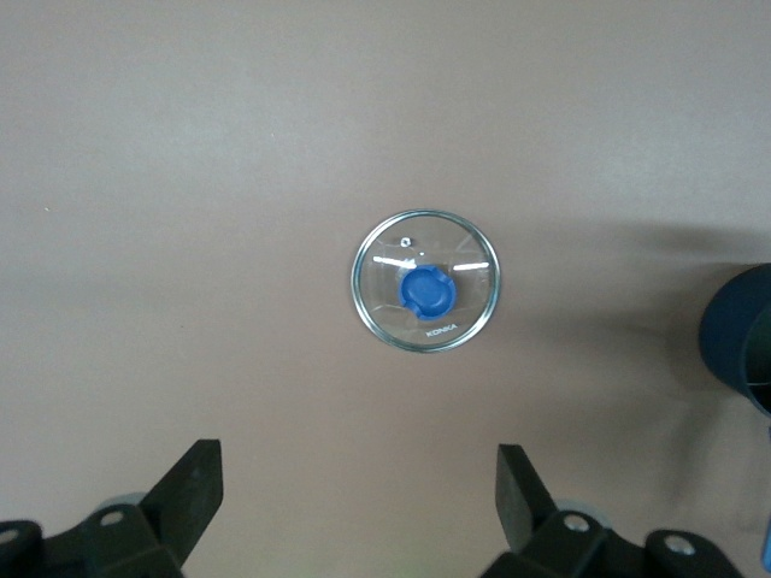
Prompt: What is the remaining forward travel for the fingers to reach the blue knob at pixel column 427, row 289 in inches? A rough figure will do. Answer in JSON.
Response: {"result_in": 14}

Prompt: Do we move right or left to line up with the blue knob at pixel column 427, row 289? Answer in JSON.
Response: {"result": "right"}

